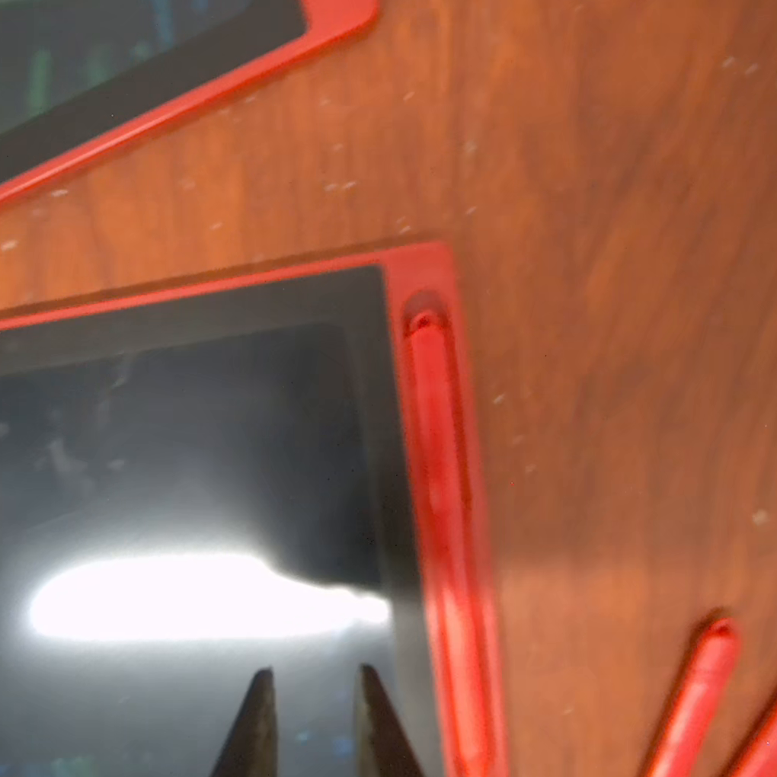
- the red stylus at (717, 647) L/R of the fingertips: right
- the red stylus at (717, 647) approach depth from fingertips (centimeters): 2.5
